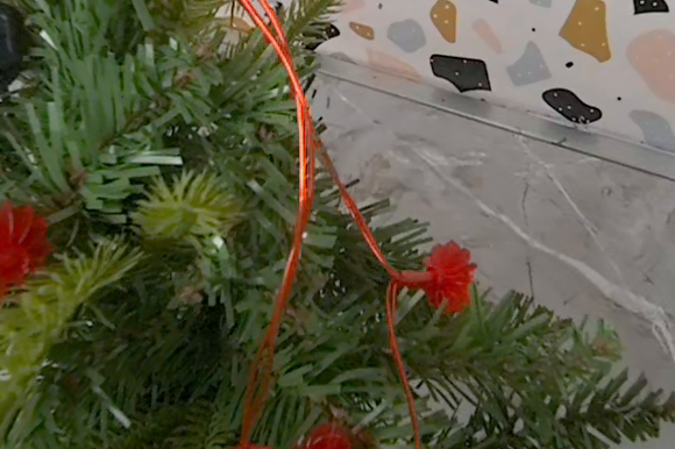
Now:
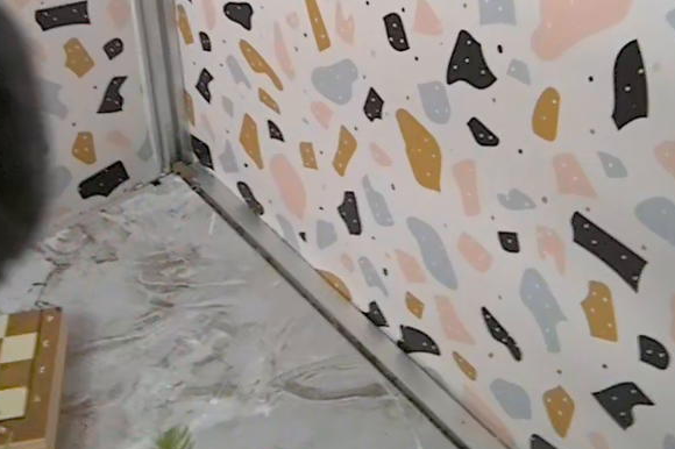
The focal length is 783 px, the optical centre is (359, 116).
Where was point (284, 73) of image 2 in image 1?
out of view
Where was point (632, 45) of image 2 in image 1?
out of view
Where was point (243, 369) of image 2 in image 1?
hidden
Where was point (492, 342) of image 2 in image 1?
out of view
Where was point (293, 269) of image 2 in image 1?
hidden
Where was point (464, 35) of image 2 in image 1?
out of view
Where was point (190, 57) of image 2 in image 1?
out of view
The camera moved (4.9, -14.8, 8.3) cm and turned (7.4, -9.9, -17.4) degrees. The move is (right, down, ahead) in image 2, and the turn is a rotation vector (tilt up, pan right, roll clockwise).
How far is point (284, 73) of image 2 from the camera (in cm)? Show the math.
Match in image 1: out of view, so can't triangulate
Depth ≈ 69.8 cm
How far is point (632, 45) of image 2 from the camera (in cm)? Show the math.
Match in image 1: out of view, so can't triangulate
Depth ≈ 42.1 cm
